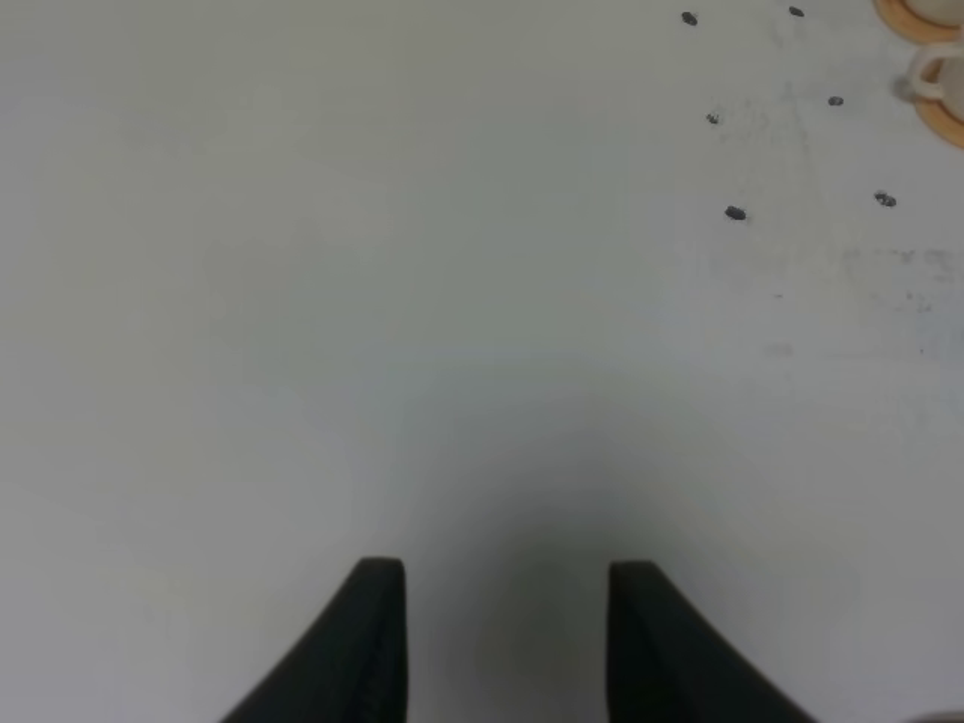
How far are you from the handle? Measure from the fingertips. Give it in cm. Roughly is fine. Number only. 41
